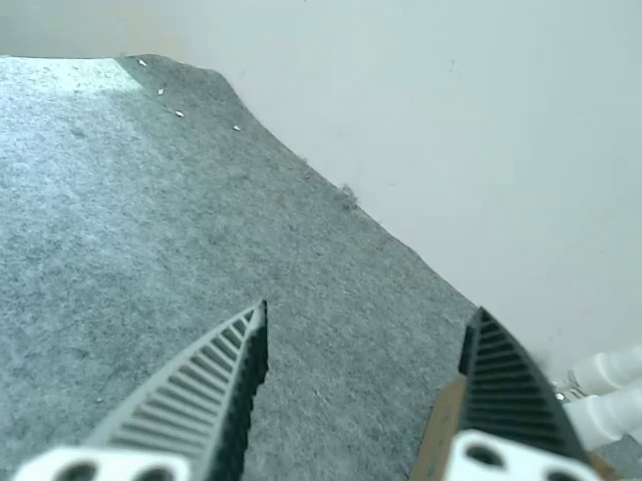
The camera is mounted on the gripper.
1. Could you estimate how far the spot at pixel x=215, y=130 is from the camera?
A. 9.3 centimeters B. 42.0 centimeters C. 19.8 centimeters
B
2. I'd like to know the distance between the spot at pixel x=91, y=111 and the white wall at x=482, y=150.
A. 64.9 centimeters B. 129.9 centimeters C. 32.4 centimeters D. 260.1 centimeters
C
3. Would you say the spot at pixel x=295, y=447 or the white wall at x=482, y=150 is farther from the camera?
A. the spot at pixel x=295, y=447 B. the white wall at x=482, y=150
B
